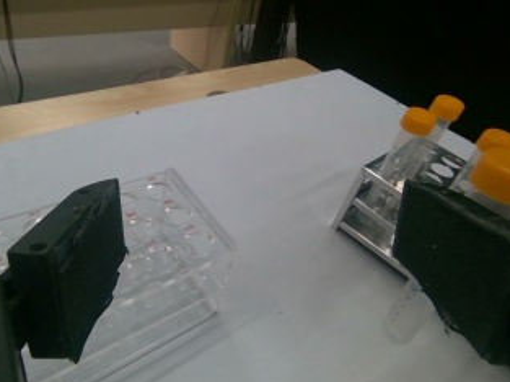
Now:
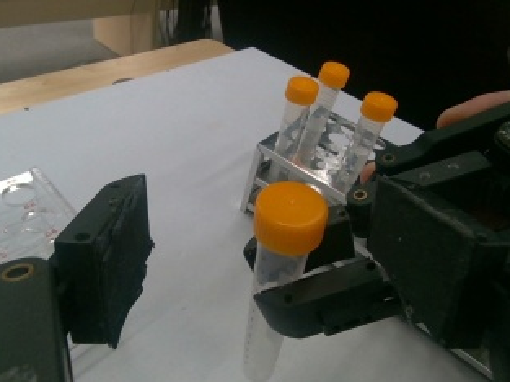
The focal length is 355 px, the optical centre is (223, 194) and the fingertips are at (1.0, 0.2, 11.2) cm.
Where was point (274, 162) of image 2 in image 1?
[375, 185]
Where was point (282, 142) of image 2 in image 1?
[388, 168]
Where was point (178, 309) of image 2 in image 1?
[274, 312]
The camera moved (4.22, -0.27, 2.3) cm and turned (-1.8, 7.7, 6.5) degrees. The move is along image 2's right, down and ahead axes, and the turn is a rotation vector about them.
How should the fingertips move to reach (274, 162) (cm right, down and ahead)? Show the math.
In image 1: (375, 185)
Lens distortion: small
With the camera's turn undone = (375, 185) rotated by (1.8, -7.7, -6.5) degrees = (319, 161)
Shift in x = 319 - 274 = 45 px
Pixels from centre = 319 - 223 = 96 px
Depth = (focal length · move right - pixels from centre · move ahead) / shift = (355 · 4.22 - 96 · 2.3) / 45 = (1498.1 - 220.8) / 45 = 1277.3 / 45 = 28.4 cm
Right of the camera = (x - centre x) · depth / focal length = (274 - 223) · 28.4 / 355 = 4.1 cm
Down from the camera = (y - centre y) · depth / focal length = (162 - 194) · 28.4 / 355 = -2.6 cm
From the fingertips = (right, down, depth) - fingertips = (4.1, -2.6, 28.4) - (1.0, 0.2, 11.2) = (3.1, -2.8, 17.2) cm
If I closed now, would that point be between the fingertips? no
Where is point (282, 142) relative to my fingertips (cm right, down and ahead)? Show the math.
In image 1: (388, 168)
Lens distortion: small
With the camera's turn undone = (388, 168) rotated by (1.8, -7.7, -6.5) degrees = (329, 143)
Shift in x = 329 - 282 = 47 px
Pixels from centre = 329 - 223 = 106 px
Depth = (focal length · move right - pixels from centre · move ahead) / shift = (355 · 4.22 - 106 · 2.3) / 47 = (1498.1 - 243.8) / 47 = 1254.3 / 47 = 26.7 cm
Right of the camera = (x - centre x) · depth / focal length = (282 - 223) · 26.7 / 355 = 4.4 cm
Down from the camera = (y - centre y) · depth / focal length = (142 - 194) · 26.7 / 355 = -3.9 cm
From the fingertips = (right, down, depth) - fingertips = (4.4, -3.9, 26.7) - (1.0, 0.2, 11.2) = (3.4, -4.1, 15.5) cm
If I closed now, would that point be between the fingertips? no
